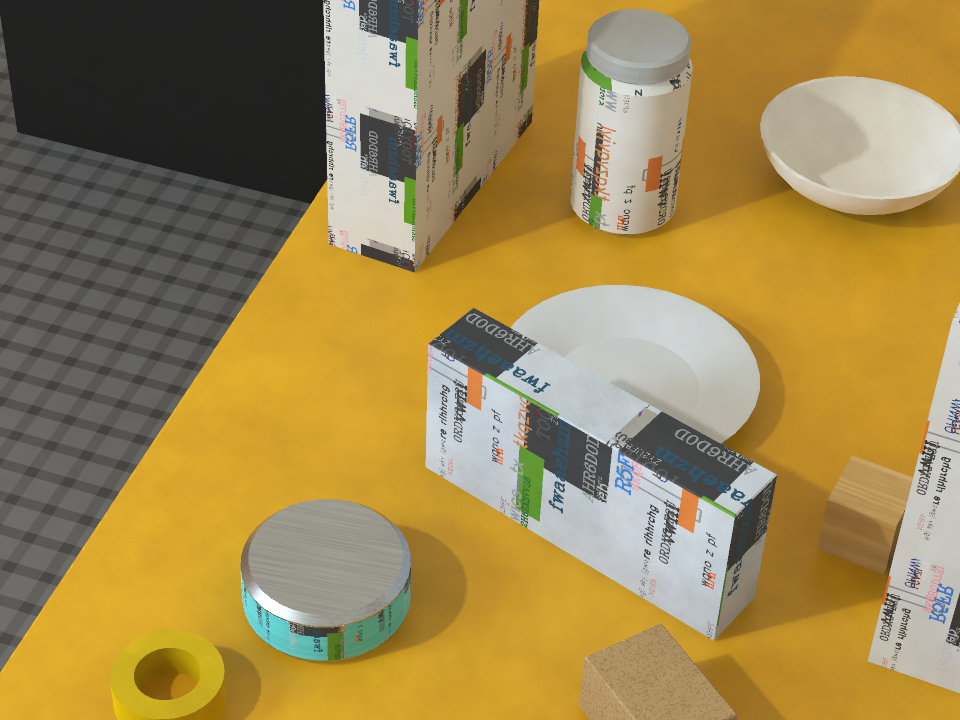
**camera to the jar near [631, 121] distance pls
[m] Leave out the unit.**
1.21

**Is the box near [597, 471] nearer to the point the photo was taken from than the bowl near [861, 144]?**
Yes

**In this picture, how far from the camera is the point at [503, 390]? [m] Leave out the unit.**
1.04

**Could you estimate how far the can near [326, 580] is from the camera? [m] Leave out the unit.**
1.02

